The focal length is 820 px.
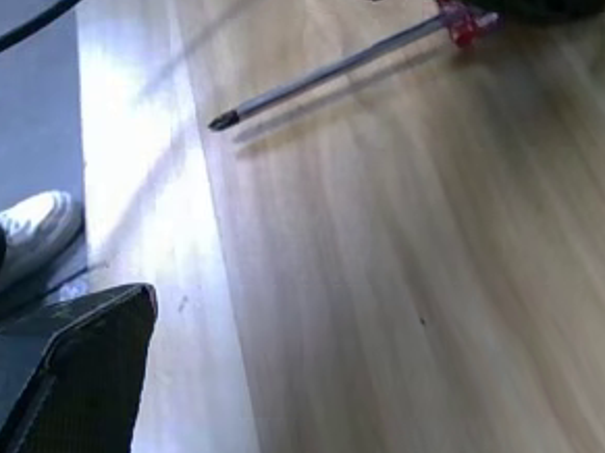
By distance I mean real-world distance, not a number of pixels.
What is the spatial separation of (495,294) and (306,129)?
0.104 metres

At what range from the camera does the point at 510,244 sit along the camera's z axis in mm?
241

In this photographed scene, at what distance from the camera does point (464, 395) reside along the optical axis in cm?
22.1

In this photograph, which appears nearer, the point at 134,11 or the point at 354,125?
the point at 354,125

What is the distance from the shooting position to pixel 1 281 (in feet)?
4.065

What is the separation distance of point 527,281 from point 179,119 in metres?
0.168

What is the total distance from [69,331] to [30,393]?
1.0 cm

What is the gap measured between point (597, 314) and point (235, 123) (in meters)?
0.161

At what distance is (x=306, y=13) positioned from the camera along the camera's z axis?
1.119ft

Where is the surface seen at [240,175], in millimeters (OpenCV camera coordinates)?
(-23, -19, 306)

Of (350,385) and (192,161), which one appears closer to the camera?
(350,385)

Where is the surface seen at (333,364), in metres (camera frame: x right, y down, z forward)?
(0.009, 0.041, 0.244)

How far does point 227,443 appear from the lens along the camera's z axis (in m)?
0.246

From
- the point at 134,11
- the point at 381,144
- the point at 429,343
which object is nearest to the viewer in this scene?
the point at 429,343

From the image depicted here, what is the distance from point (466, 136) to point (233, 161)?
0.090 m

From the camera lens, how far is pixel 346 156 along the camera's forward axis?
0.946 ft

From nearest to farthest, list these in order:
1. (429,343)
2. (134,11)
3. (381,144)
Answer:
(429,343), (381,144), (134,11)

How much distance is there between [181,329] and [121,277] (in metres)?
0.041

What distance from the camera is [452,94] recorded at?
284 mm

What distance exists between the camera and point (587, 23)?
0.904 feet

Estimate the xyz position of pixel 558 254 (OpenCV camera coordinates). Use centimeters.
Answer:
(7.4, 0.8, 23.2)

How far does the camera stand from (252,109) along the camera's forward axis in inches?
12.52

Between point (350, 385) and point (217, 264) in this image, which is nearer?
point (350, 385)
